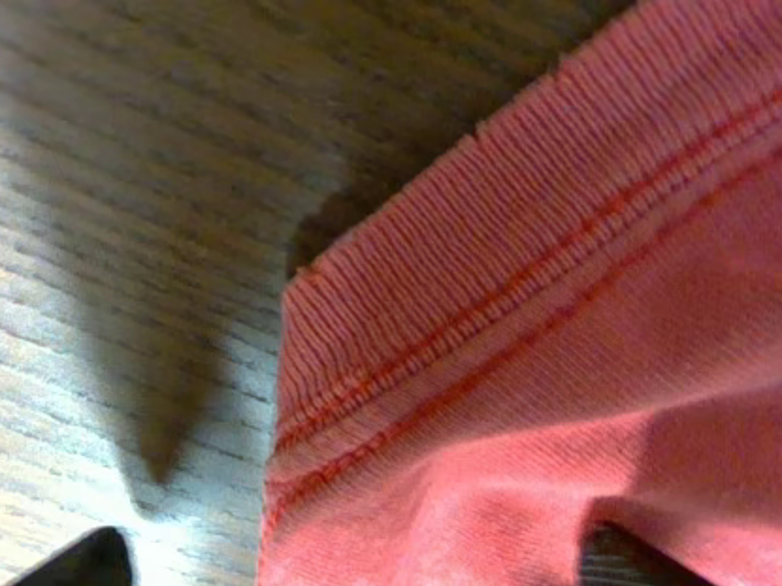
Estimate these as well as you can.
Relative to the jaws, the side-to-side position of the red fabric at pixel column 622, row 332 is 3.2 cm right.
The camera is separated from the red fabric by 7.2 cm.
